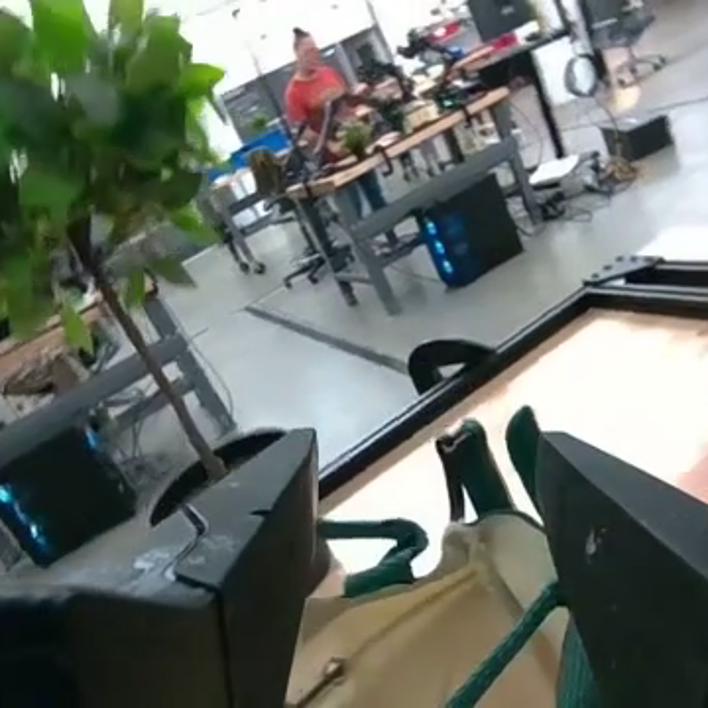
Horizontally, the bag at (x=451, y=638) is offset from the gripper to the right.
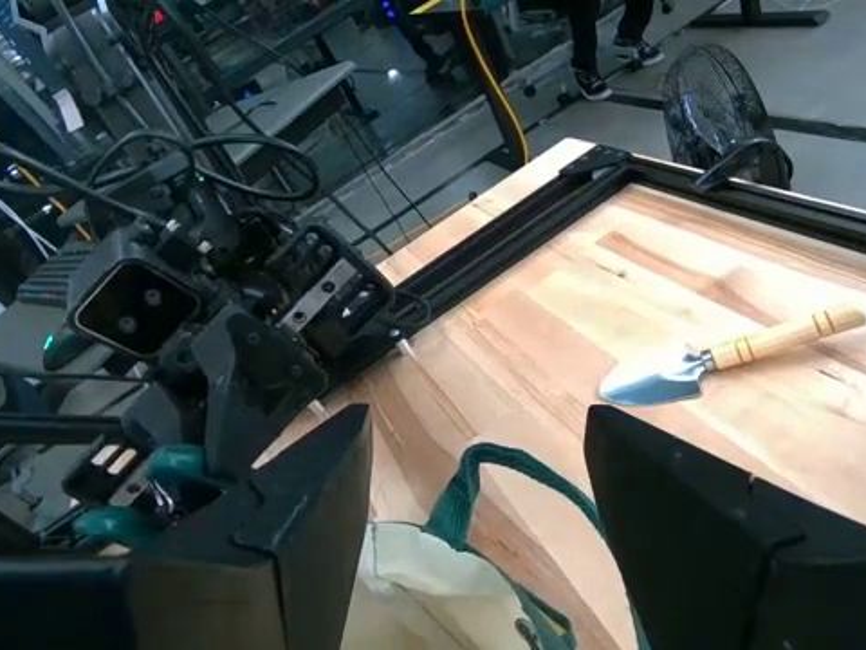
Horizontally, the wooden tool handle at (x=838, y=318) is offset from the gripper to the right.
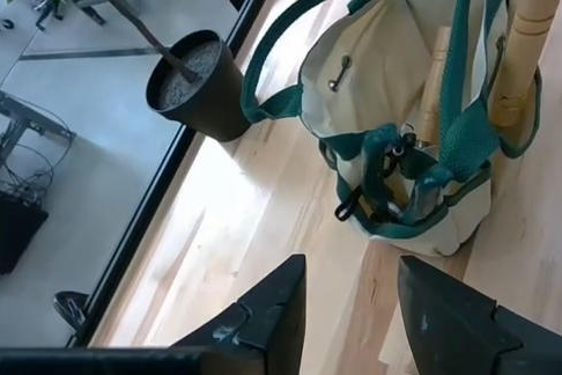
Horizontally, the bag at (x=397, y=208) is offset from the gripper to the right.
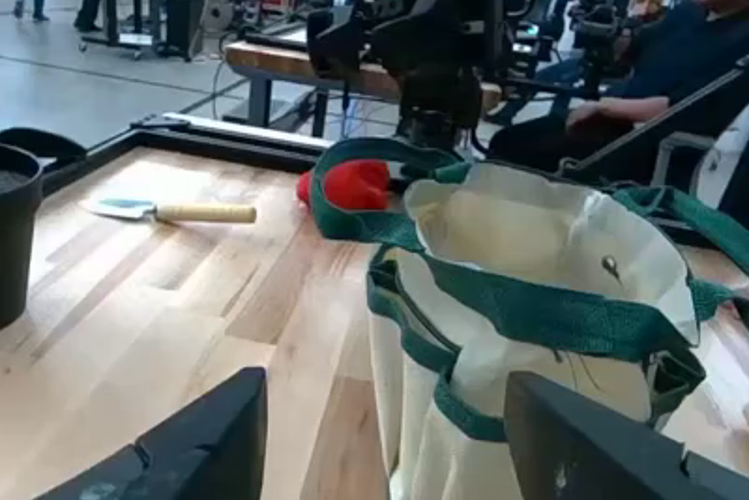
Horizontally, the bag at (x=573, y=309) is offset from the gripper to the right.
